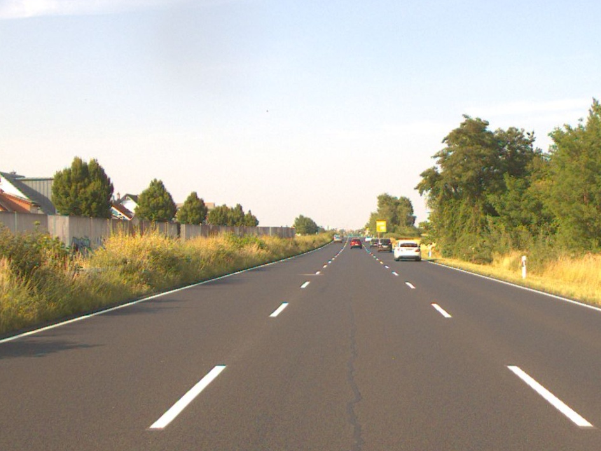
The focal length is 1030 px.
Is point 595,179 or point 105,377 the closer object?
point 105,377

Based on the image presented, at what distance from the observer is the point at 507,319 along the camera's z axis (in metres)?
19.5

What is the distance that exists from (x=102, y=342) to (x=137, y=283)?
14.1 m

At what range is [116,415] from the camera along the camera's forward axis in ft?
29.7

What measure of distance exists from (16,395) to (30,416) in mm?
1350

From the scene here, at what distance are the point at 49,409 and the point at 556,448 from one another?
4.53 m

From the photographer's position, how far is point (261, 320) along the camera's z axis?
757 inches

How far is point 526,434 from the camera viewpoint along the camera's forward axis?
26.4 feet

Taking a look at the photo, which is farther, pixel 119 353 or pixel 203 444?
pixel 119 353

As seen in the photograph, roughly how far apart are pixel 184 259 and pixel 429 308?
59.1ft

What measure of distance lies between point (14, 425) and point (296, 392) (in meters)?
2.82

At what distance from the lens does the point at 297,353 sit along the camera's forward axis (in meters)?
13.8

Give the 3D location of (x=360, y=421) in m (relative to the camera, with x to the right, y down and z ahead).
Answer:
(0.50, 1.55, 8.50)

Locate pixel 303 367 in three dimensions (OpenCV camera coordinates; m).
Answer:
(0.03, 1.61, 12.19)

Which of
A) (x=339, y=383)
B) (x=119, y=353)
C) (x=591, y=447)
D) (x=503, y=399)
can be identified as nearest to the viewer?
(x=591, y=447)

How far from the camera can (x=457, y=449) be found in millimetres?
7455

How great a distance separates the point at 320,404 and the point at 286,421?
3.23ft

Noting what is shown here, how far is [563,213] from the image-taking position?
66902mm

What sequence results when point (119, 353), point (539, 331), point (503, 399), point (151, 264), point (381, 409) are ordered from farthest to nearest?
1. point (151, 264)
2. point (539, 331)
3. point (119, 353)
4. point (503, 399)
5. point (381, 409)

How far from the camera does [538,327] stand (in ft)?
58.3

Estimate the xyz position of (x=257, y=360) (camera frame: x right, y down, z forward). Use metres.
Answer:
(-0.53, 1.61, 12.91)

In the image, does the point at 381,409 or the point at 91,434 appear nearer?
the point at 91,434

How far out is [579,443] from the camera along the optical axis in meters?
7.68
